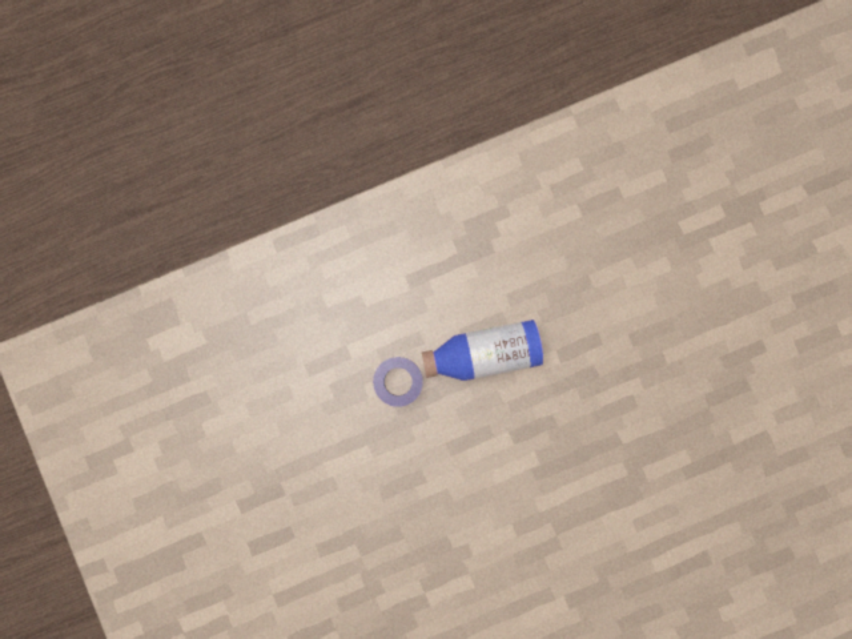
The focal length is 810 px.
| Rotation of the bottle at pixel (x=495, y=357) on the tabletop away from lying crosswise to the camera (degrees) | 11 |
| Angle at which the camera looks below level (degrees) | 87 |
